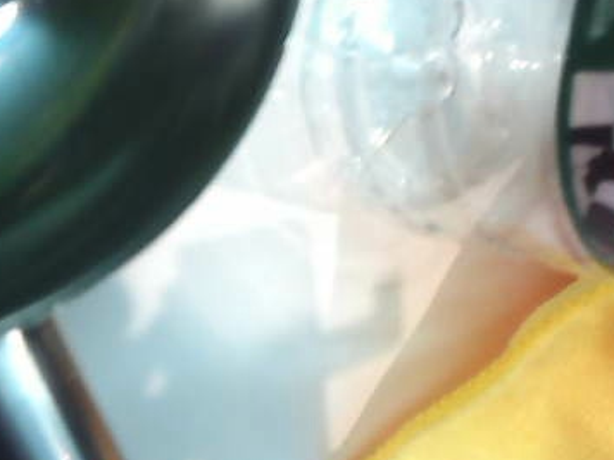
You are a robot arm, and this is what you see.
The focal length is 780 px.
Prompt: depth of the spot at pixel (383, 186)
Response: 17.0 cm

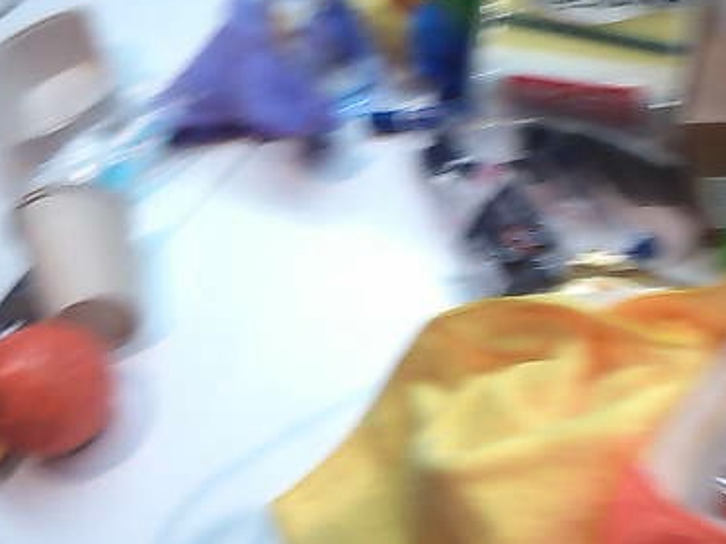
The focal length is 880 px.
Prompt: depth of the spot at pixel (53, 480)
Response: 53.2 cm

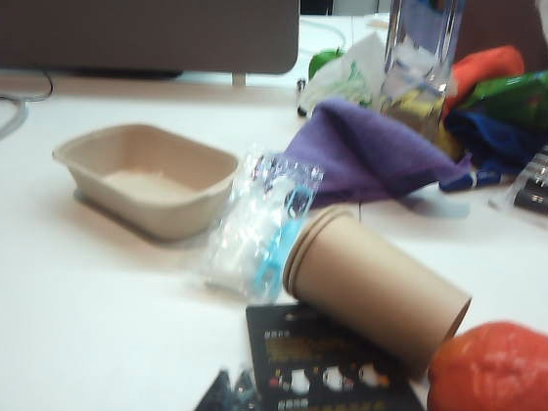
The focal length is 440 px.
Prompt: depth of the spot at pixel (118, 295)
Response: 33.3 cm

